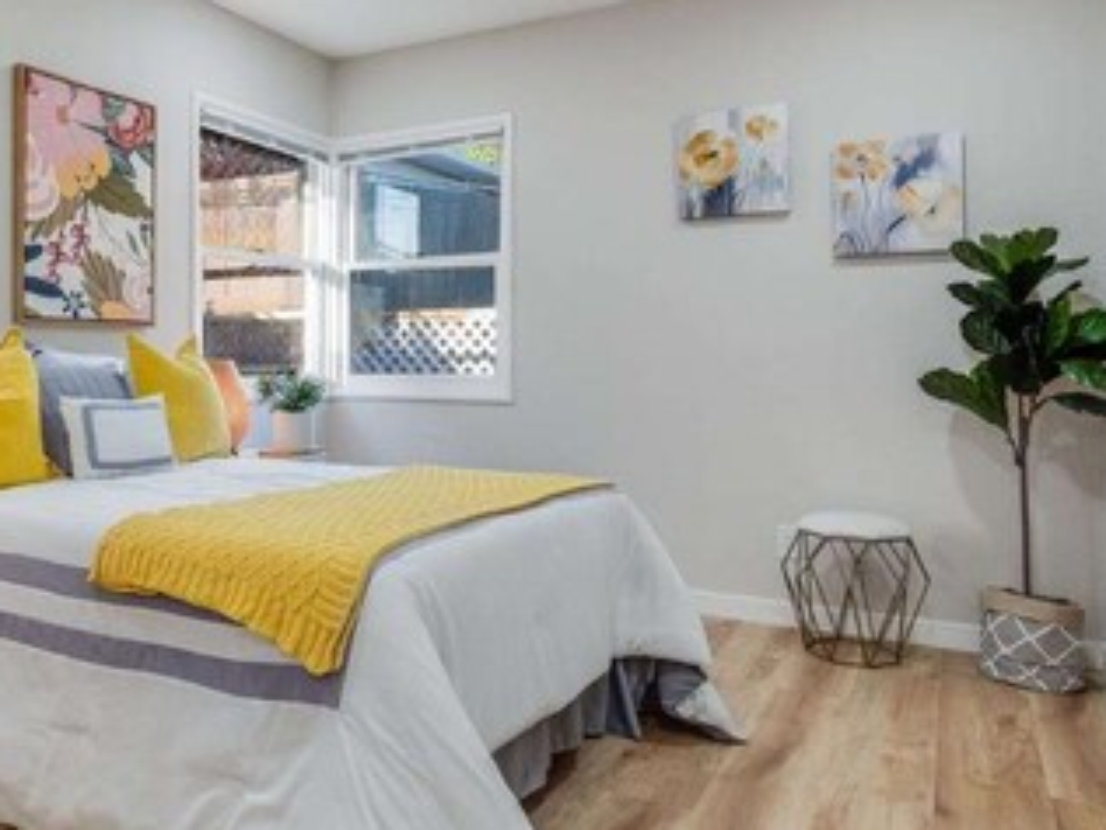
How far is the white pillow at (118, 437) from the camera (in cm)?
296.1
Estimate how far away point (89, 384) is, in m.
3.11
